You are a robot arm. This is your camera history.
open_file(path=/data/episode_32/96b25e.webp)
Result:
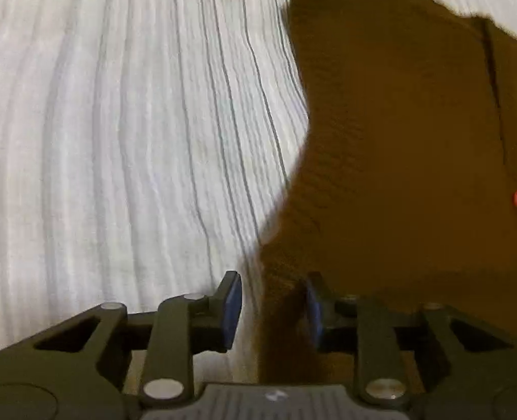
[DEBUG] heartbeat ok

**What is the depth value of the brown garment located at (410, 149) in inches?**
The brown garment located at (410, 149) sits about 8.5 inches away.

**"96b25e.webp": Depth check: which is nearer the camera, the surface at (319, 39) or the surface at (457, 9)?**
The surface at (319, 39) is closer.

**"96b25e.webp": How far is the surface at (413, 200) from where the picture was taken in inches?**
I'd say 8.1 inches.

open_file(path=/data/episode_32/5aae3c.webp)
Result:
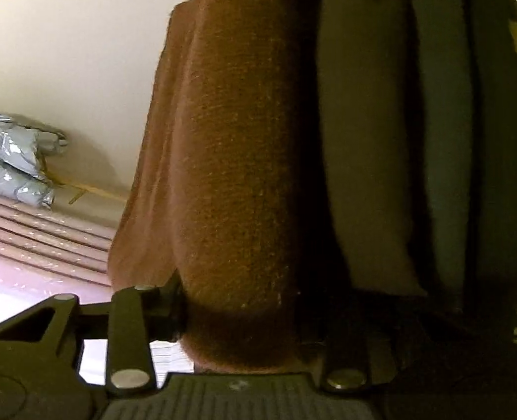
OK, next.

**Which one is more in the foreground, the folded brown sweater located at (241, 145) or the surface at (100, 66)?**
It's the folded brown sweater located at (241, 145).

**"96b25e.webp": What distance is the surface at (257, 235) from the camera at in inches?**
It's about 7.1 inches away.

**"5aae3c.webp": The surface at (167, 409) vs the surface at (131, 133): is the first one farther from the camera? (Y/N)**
N.

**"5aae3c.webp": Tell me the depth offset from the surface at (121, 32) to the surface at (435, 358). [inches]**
About -41.5 inches.

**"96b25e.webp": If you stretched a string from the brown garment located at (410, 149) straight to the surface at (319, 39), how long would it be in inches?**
About 3.5 inches apart.

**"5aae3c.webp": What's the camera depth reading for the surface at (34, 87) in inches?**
The depth is 48.5 inches.

